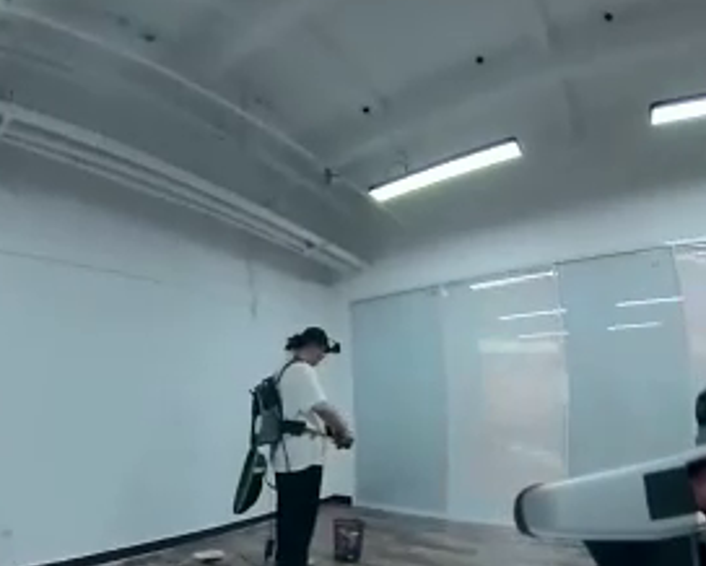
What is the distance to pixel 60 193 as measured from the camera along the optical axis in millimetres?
2280

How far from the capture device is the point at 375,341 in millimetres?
4488

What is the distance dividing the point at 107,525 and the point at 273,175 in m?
3.525

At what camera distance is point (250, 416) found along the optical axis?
3311 mm

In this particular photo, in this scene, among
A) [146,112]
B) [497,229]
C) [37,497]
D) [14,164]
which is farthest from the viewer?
[497,229]

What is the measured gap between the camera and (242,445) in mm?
3153

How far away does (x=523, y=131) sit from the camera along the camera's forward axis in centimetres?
406.6

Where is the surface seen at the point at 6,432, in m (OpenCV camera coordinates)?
(-1.920, 0.736, 1.527)

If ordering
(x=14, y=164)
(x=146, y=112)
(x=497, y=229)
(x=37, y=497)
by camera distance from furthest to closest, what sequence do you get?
(x=497, y=229) > (x=146, y=112) > (x=14, y=164) > (x=37, y=497)

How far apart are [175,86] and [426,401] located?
3.564 meters

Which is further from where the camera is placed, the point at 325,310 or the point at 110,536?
the point at 325,310

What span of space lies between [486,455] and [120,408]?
10.693 ft

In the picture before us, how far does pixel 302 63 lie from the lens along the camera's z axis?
124.70 inches

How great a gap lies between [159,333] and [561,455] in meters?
3.552

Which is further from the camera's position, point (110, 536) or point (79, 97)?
point (79, 97)

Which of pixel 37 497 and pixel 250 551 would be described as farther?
pixel 250 551

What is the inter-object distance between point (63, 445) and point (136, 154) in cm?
192.5

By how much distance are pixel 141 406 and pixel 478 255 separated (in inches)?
136.04

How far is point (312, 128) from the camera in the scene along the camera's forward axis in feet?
12.820

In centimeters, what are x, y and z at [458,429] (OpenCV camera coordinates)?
(107.8, 135.7, 378.5)

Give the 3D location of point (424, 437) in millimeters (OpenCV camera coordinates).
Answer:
(781, 1503, 3902)

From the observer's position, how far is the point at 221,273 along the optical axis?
136.19 inches

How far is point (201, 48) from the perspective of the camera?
274.9cm
